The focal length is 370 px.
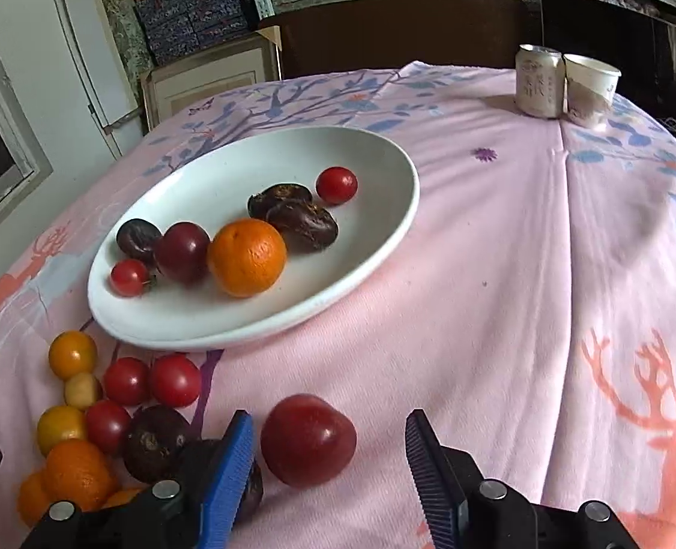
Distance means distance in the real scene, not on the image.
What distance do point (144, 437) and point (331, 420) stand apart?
97 mm

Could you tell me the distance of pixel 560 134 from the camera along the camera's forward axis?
0.346m

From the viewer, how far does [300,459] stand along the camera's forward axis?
0.408 feet

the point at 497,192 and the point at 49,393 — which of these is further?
the point at 497,192

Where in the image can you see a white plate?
[389, 229]

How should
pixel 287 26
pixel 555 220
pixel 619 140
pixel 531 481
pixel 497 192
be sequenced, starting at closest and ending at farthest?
pixel 531 481 < pixel 555 220 < pixel 497 192 < pixel 619 140 < pixel 287 26

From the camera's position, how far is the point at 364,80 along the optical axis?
548mm

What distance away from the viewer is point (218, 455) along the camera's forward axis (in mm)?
85

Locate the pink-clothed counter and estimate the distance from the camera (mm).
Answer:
(539, 289), 195 mm

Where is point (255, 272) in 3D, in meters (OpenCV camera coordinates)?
(-0.045, -0.001, 0.201)

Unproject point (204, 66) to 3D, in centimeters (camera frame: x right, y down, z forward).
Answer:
(-49.6, -81.5, 119.0)

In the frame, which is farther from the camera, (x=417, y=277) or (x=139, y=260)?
(x=139, y=260)

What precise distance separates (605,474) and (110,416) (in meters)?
0.247

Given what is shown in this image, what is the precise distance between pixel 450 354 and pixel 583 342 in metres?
0.076

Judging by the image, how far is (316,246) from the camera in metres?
0.233

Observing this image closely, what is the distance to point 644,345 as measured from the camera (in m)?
0.151

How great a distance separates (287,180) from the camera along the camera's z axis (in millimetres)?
325

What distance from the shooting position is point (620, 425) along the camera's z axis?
0.415 ft

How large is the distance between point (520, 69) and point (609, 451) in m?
0.432

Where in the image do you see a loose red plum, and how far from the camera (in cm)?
(308, 439), 12.5 cm
